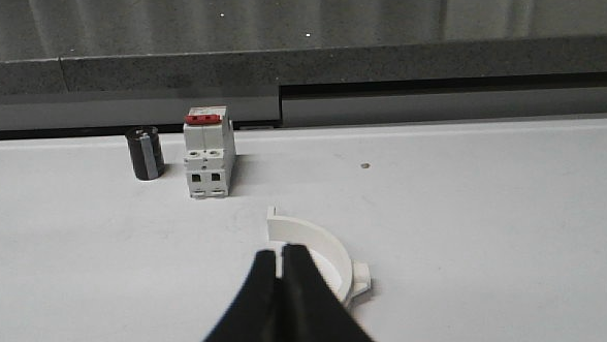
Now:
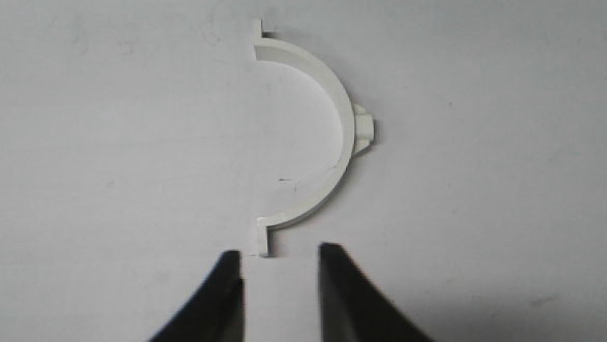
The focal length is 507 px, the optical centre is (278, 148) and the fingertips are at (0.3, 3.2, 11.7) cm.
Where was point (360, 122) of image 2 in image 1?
[357, 268]
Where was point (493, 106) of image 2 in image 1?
[477, 269]
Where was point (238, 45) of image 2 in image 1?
[255, 232]
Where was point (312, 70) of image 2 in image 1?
[315, 239]
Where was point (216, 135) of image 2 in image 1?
[228, 288]
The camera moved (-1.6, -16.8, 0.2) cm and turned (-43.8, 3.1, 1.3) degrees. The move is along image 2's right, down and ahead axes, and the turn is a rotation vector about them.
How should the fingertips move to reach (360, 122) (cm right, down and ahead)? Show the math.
Match in image 1: (357, 268)
Lens distortion: small
With the camera's turn undone = (357, 268) rotated by (43.8, -3.1, -1.3) degrees = (334, -152)
Shift in y = -152 − 122 = -274 px
Pixels from centre = -152 − 148 = -300 px
Depth = (focal length × move down − pixels from centre × move ahead) ÷ shift = (507 × (-16.8) − (-300) × 0.2) ÷ (-274) = (-8517.6 − (-60)) ÷ (-274) = -8457.6 ÷ (-274) = 30.9 cm
Right of the camera = (x − centre x) × depth ÷ focal length = (360 − 278) × 30.9 ÷ 507 = 5.0 cm
Down from the camera = (y − centre y) × depth ÷ focal length = (122 − 148) × 30.9 ÷ 507 = -1.6 cm
From the fingertips = (right, down, depth) − fingertips = (5.0, -1.6, 30.9) − (0.3, 3.2, 11.7) = (4.7, -4.8, 19.2) cm
Between the fingers? no
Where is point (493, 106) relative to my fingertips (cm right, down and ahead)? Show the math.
Match in image 1: (477, 269)
Lens distortion: small
With the camera's turn undone = (477, 269) rotated by (43.8, -3.1, -1.3) degrees = (466, -153)
Shift in y = -153 − 106 = -259 px
Pixels from centre = -153 − 148 = -301 px
Depth = (focal length × move down − pixels from centre × move ahead) ÷ shift = (507 × (-16.8) − (-301) × 0.2) ÷ (-259) = (-8517.6 − (-60.2)) ÷ (-259) = -8457.4 ÷ (-259) = 32.7 cm
Right of the camera = (x − centre x) × depth ÷ focal length = (493 − 278) × 32.7 ÷ 507 = 13.9 cm
Down from the camera = (y − centre y) × depth ÷ focal length = (106 − 148) × 32.7 ÷ 507 = -2.7 cm
From the fingertips = (right, down, depth) − fingertips = (13.9, -2.7, 32.7) − (0.3, 3.2, 11.7) = (13.6, -5.9, 21.0) cm
Between the fingers? no
